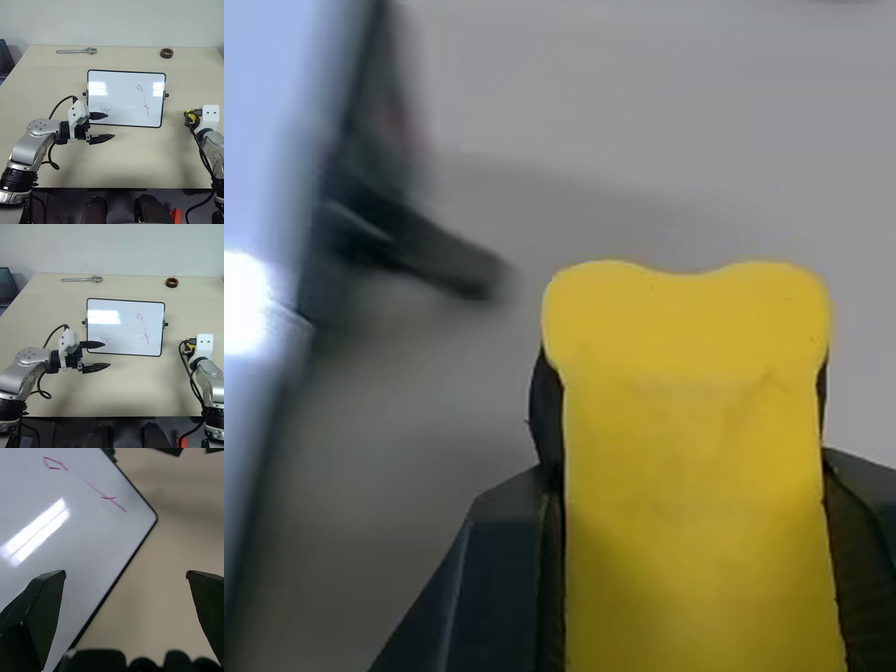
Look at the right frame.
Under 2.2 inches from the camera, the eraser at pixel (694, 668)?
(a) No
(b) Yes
a
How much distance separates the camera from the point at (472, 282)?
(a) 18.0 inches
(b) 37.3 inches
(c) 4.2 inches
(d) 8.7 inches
d
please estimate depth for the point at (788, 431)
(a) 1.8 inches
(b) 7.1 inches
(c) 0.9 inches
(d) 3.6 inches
d
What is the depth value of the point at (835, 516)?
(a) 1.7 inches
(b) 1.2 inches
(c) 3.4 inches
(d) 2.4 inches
c
